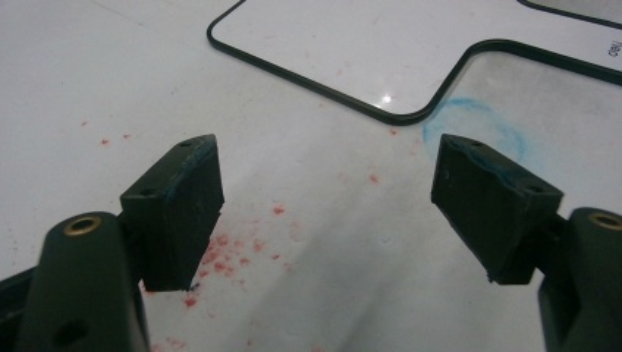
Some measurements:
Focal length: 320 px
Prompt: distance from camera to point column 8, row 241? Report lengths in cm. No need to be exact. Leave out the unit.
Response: 15

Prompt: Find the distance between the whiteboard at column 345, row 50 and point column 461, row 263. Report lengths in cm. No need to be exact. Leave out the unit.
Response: 13

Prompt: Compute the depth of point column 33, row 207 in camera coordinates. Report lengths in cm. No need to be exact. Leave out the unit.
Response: 16

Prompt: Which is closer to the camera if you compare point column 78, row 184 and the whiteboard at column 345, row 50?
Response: point column 78, row 184

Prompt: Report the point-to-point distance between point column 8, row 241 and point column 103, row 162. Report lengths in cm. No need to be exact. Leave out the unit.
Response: 5

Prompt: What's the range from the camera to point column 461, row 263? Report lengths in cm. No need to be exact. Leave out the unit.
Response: 12

